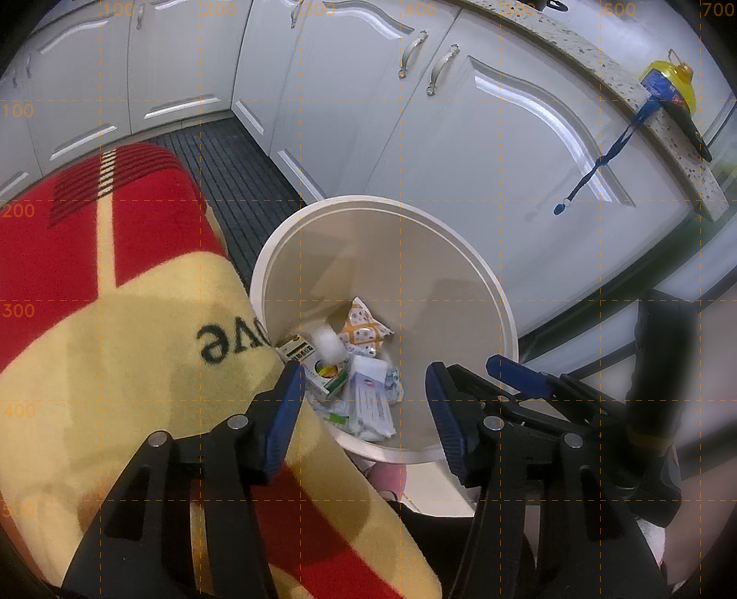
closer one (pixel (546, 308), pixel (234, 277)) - pixel (234, 277)
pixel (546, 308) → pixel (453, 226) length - 8.5 inches
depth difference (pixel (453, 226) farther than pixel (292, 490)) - 15.1 inches
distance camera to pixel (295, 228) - 9.8 inches
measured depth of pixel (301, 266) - 12.1 inches
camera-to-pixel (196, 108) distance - 32.8 inches
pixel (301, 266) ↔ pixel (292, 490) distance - 9.8 inches
